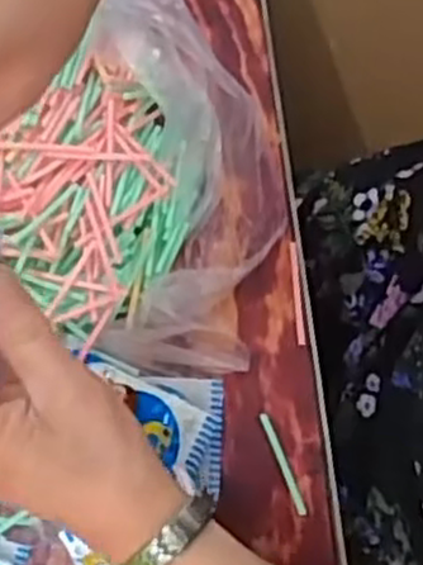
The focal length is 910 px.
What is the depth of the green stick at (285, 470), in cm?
50.6
